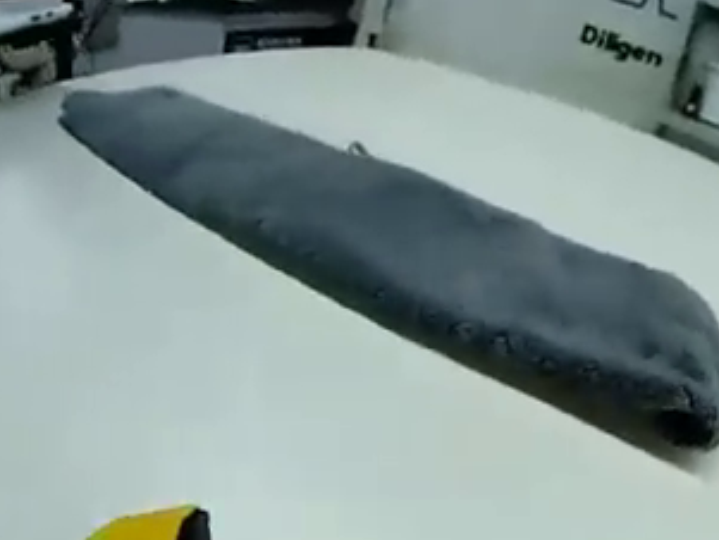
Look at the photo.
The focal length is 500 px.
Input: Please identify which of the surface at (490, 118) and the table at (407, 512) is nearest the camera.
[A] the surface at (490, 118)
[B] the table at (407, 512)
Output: [B] the table at (407, 512)
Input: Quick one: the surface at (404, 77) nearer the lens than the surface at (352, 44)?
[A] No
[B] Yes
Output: [B] Yes
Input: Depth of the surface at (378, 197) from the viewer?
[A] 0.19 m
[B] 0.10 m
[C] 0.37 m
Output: [C] 0.37 m
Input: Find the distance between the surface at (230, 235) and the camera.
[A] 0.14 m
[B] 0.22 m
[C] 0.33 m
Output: [C] 0.33 m
